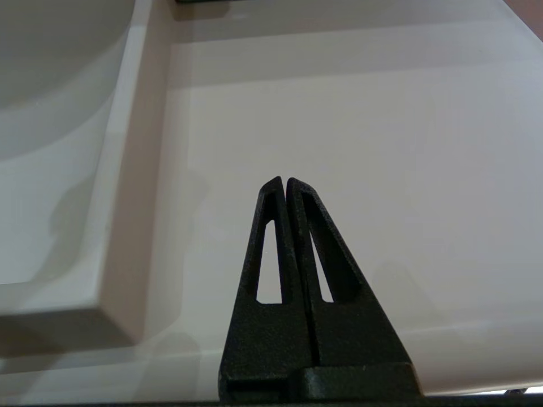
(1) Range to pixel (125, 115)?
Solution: 0.248 meters
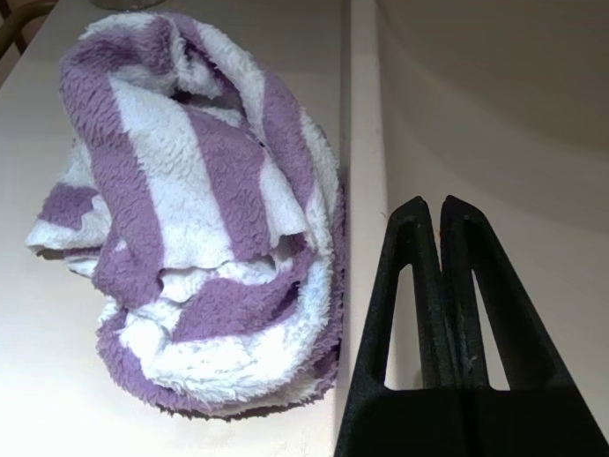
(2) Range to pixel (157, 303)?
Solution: 0.228 meters
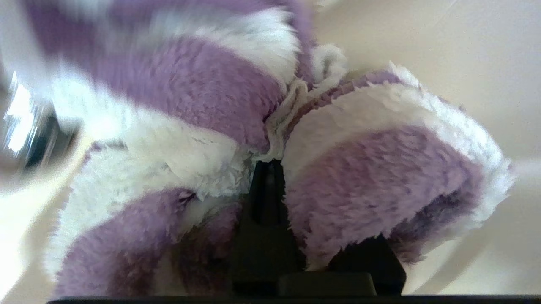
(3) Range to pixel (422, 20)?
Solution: 0.109 meters
